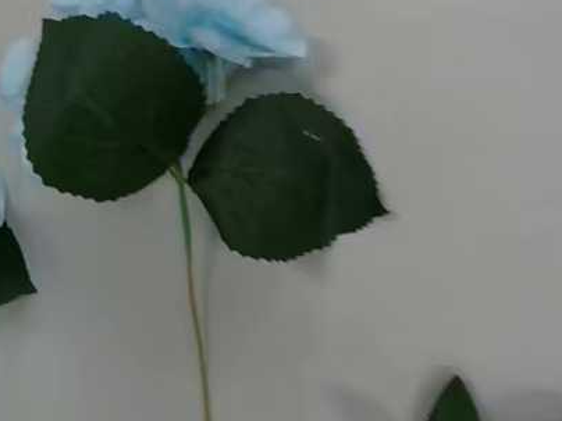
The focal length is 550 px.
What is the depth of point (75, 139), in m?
0.27
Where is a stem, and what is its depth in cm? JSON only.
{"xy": [187, 228], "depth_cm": 34.3}
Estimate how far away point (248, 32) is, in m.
0.26
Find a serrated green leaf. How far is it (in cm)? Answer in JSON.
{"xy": [107, 104], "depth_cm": 25.7}
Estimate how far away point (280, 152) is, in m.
0.28
